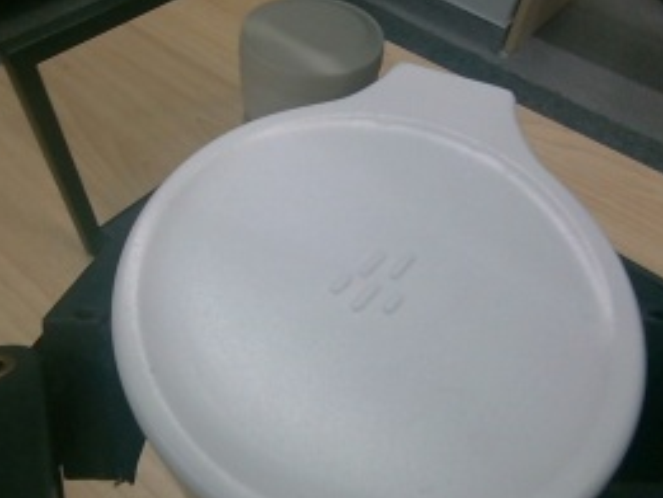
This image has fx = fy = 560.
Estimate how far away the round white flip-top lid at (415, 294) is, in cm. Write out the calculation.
True span ≈ 6.8 cm
Edge pixels: (115, 294), (631, 294)
Span in pixels = 631 - 115 = 516 px
Distance from the camera = focal length × true span / span in pixels = 560 × 6.8 / 516 = 7.4 cm
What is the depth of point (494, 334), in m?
0.071
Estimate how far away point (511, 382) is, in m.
0.067
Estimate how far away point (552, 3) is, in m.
1.804
